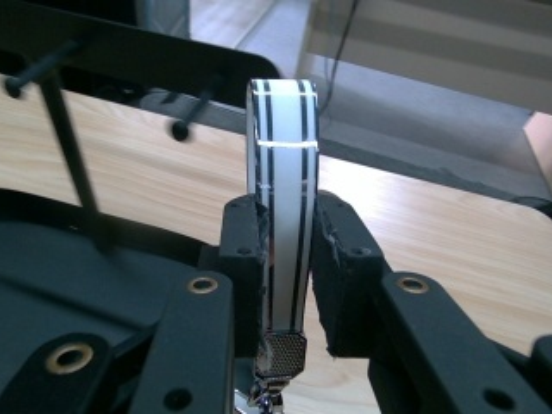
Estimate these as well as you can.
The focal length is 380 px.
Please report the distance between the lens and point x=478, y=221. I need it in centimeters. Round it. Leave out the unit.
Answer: 40
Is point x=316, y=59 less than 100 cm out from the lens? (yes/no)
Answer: No.
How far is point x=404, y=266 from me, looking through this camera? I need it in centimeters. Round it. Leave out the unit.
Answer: 34
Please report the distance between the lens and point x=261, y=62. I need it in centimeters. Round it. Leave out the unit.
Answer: 14
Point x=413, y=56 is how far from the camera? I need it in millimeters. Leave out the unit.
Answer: 1370
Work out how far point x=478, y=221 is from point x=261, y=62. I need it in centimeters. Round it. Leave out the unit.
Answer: 35
